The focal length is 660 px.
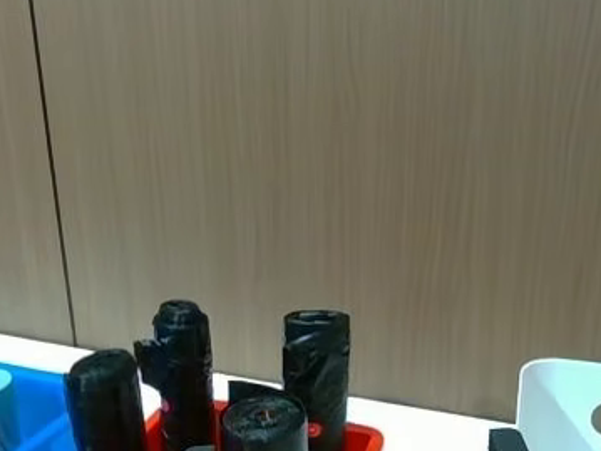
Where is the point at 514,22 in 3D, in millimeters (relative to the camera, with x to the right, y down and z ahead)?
(163, -154, 498)

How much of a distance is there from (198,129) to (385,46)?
0.640 ft

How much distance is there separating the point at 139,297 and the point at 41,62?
25.4 cm

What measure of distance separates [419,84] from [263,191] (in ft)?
0.58

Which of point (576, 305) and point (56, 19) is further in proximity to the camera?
point (56, 19)

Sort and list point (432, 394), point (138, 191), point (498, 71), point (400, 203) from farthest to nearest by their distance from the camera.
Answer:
1. point (138, 191)
2. point (432, 394)
3. point (400, 203)
4. point (498, 71)

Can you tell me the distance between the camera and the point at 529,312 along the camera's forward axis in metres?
0.56

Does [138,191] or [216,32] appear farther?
[138,191]

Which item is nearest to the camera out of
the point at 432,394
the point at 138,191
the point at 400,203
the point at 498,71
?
the point at 498,71

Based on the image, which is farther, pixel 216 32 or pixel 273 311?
pixel 273 311

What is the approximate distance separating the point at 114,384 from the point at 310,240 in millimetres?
280

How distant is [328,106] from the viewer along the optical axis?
1.887ft

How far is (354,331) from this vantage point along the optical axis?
0.63 m

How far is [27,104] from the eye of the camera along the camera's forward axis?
0.69 m

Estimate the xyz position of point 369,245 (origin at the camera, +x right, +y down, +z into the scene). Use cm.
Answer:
(6.3, 1.9, 59.7)

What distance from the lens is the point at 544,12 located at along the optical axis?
1.598 feet

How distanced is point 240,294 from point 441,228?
21.5 cm

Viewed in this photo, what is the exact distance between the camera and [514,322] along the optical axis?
564 millimetres

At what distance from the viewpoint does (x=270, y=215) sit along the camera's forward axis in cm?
62.5

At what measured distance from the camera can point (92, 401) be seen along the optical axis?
14.47 inches

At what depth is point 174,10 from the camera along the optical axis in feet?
1.99

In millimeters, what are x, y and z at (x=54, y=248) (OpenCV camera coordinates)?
(-265, 26, 727)

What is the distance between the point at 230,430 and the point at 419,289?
0.31 m
